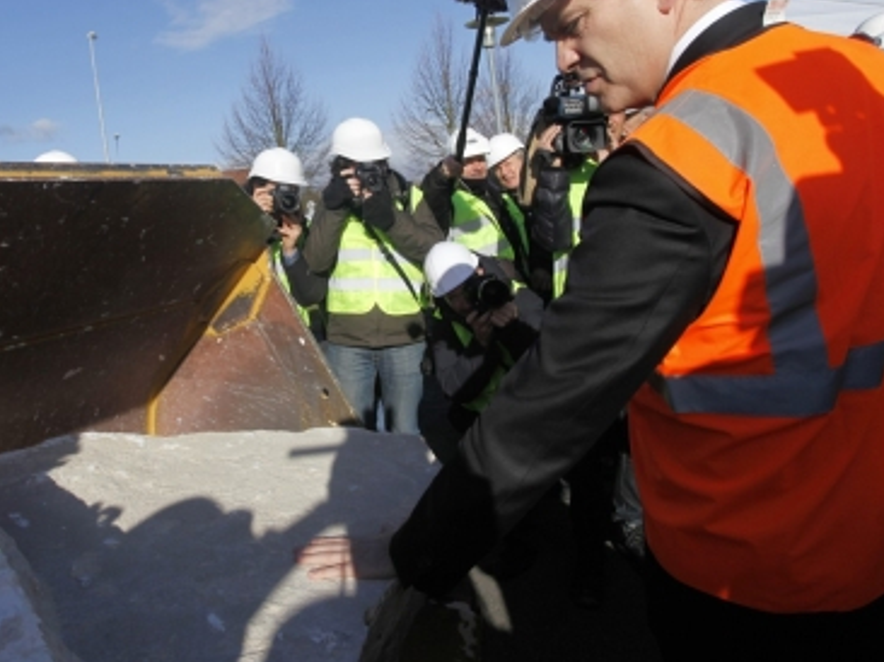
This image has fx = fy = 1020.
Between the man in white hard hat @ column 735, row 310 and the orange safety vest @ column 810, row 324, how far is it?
About 8 centimeters

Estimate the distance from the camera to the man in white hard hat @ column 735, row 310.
About 107 centimeters

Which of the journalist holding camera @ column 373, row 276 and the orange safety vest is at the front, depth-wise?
The orange safety vest

